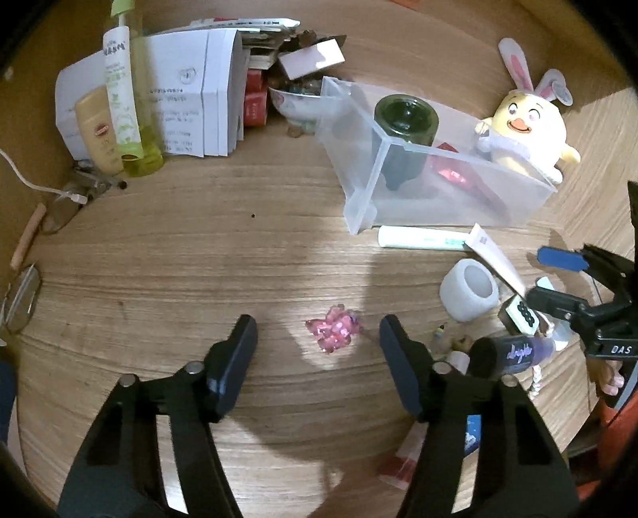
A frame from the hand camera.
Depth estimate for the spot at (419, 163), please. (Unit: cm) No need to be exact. about 13 centimeters
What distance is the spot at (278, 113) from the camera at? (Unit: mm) about 298 millimeters
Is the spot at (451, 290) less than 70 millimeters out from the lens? no
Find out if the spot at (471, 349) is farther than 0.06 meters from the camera yes
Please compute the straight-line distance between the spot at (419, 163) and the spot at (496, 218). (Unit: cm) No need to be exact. about 14 centimeters
